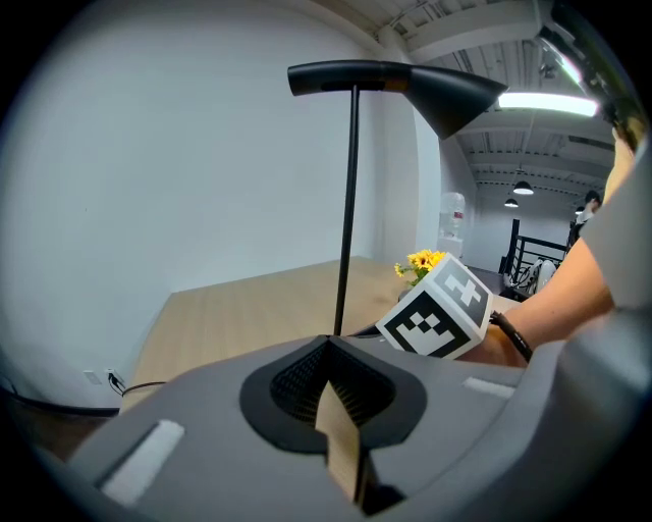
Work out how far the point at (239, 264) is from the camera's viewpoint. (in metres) 0.596 metres
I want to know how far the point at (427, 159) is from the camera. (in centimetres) 86.4 centimetres
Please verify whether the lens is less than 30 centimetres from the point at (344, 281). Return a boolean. true
